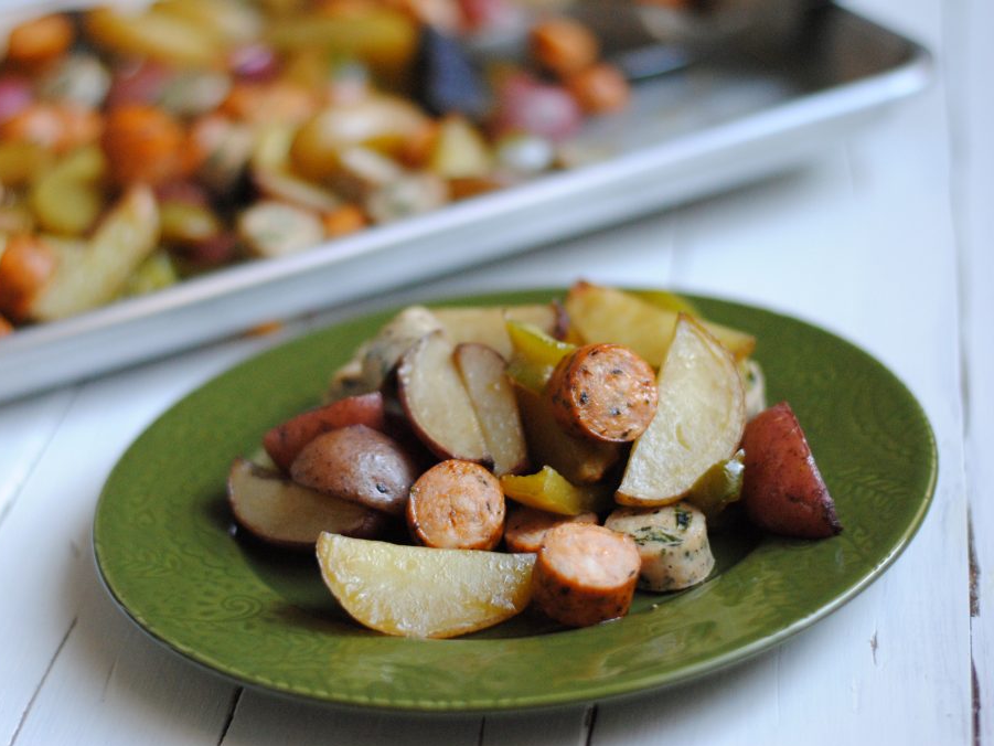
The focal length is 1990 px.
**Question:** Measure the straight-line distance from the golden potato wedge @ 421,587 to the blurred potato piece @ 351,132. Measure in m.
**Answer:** about 0.319 meters

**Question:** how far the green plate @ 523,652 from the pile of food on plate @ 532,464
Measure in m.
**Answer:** about 0.071 meters

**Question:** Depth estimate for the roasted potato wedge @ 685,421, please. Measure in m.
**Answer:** about 0.535 meters

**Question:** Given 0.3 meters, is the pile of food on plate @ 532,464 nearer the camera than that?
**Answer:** no

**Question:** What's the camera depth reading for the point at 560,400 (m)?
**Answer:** about 0.526 meters

